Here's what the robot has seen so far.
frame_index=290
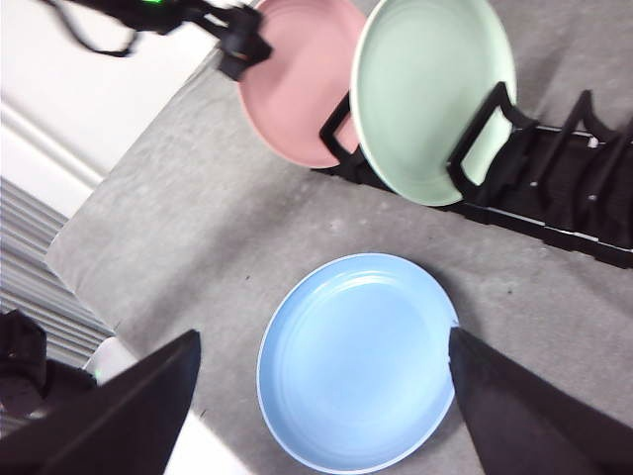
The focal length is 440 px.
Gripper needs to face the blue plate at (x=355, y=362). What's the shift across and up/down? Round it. Right 0.03 m / down 0.19 m
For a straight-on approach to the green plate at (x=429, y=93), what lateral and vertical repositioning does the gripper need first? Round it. Right 0.10 m / up 0.05 m
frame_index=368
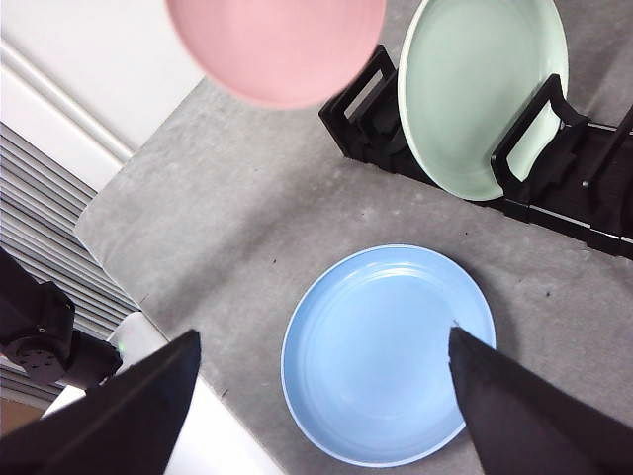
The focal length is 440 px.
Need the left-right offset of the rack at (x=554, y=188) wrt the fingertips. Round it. Right 0.21 m
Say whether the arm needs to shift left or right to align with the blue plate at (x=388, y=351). Right
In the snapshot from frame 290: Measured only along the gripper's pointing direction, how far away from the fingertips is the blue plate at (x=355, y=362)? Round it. 0.24 m
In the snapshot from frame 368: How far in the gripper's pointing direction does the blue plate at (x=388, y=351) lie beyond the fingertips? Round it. 0.24 m
